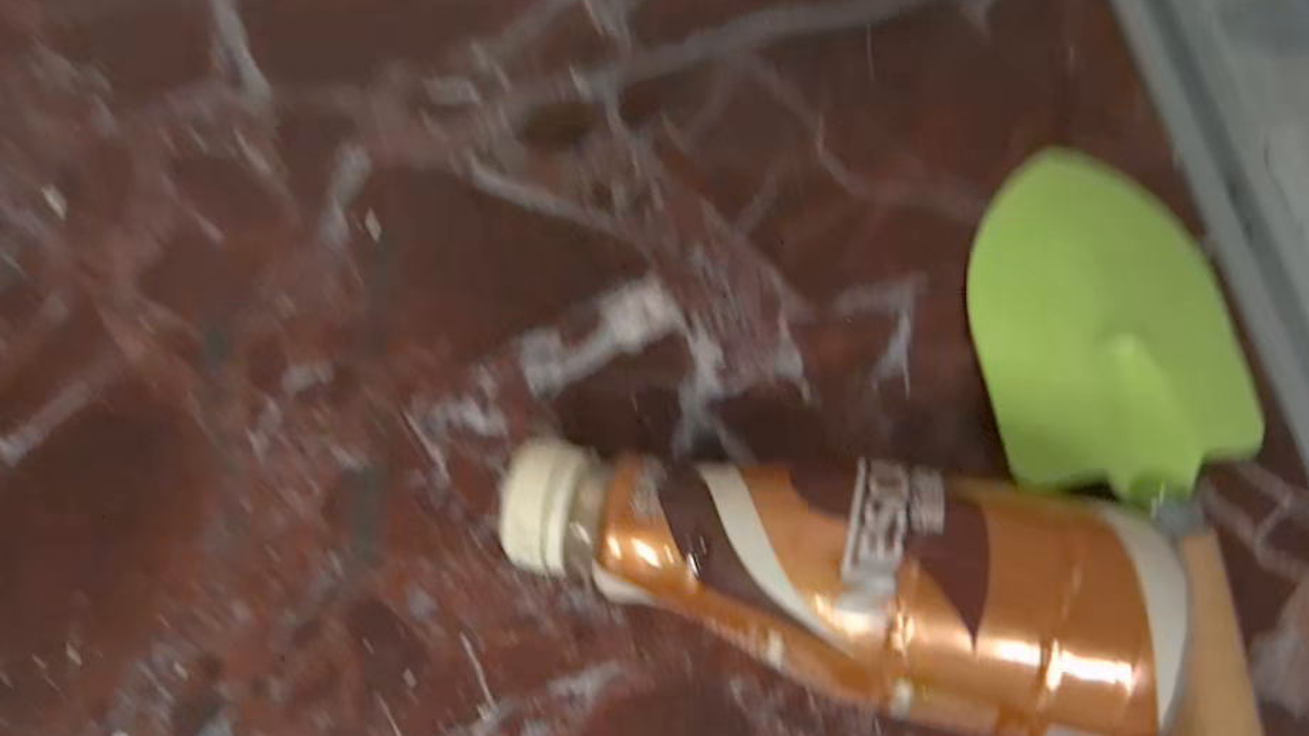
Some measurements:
Sorting the image centre and the green trowel by x descending, which comes first, the object or the centre?
1) the centre
2) the object
2
A puck slides from the green trowel horizontally toward the left border of the image. Will it go over the image's central vertical line?
1) no
2) yes
2
